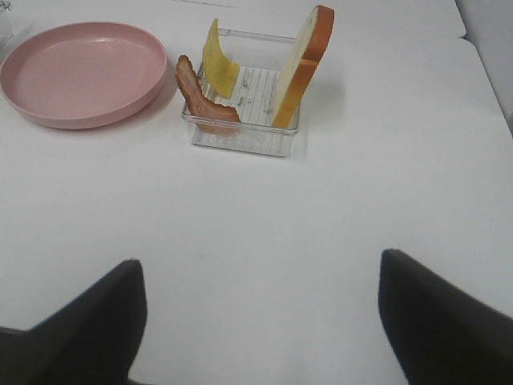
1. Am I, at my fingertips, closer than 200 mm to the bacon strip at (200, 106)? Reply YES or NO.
NO.
